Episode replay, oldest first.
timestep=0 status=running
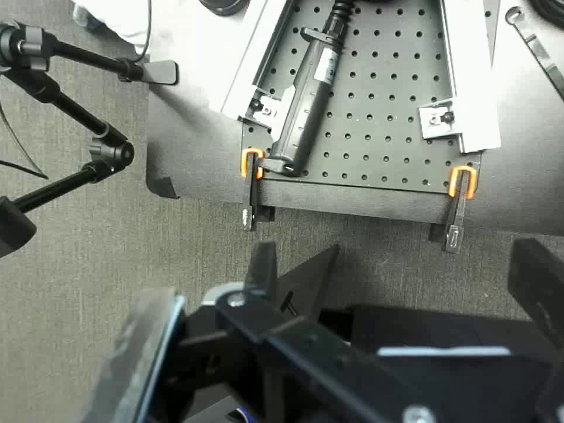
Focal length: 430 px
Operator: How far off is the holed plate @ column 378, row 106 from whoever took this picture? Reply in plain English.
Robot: The distance from the camera to the holed plate @ column 378, row 106 is 0.529 metres.
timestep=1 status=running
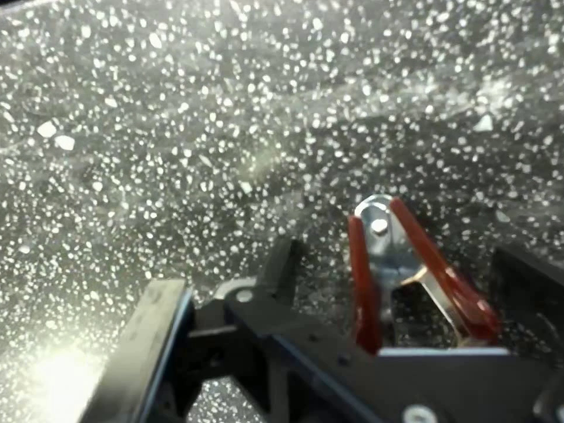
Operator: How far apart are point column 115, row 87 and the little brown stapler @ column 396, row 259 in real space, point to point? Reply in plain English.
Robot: The distance from point column 115, row 87 to the little brown stapler @ column 396, row 259 is 0.111 metres.
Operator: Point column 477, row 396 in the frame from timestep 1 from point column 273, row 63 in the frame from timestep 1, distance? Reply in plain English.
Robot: The direct distance between point column 477, row 396 in the frame from timestep 1 and point column 273, row 63 in the frame from timestep 1 works out to 0.108 metres.
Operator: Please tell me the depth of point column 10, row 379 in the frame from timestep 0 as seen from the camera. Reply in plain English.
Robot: The estimated depth of point column 10, row 379 in the frame from timestep 0 from the camera is 1.718 metres.
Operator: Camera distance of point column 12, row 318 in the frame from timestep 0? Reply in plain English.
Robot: Seen from the camera, point column 12, row 318 in the frame from timestep 0 lies at a depth of 1.676 metres.
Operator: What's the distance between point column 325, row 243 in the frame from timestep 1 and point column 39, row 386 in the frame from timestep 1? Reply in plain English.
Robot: The estimated distance from point column 39, row 386 in the frame from timestep 1 to point column 325, row 243 in the frame from timestep 1 is 0.154 metres.
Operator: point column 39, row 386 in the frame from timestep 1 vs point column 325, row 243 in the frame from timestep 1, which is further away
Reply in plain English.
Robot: Ranking point column 39, row 386 in the frame from timestep 1 and point column 325, row 243 in the frame from timestep 1 by depth, the farther comes out as point column 39, row 386 in the frame from timestep 1.
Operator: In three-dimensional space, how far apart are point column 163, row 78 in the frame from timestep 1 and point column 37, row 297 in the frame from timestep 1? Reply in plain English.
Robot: Point column 163, row 78 in the frame from timestep 1 and point column 37, row 297 in the frame from timestep 1 sit about 0.110 metres from each other.
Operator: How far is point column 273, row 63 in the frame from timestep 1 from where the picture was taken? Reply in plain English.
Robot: The depth of point column 273, row 63 in the frame from timestep 1 is 0.137 metres.
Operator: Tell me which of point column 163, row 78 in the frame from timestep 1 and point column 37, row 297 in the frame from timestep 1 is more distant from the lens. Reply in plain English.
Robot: Of point column 163, row 78 in the frame from timestep 1 and point column 37, row 297 in the frame from timestep 1, the one with the larger depth is point column 37, row 297 in the frame from timestep 1.
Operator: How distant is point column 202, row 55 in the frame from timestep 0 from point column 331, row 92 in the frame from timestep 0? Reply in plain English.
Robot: A straight line from point column 331, row 92 in the frame from timestep 0 to point column 202, row 55 in the frame from timestep 0 would be 0.178 metres long.
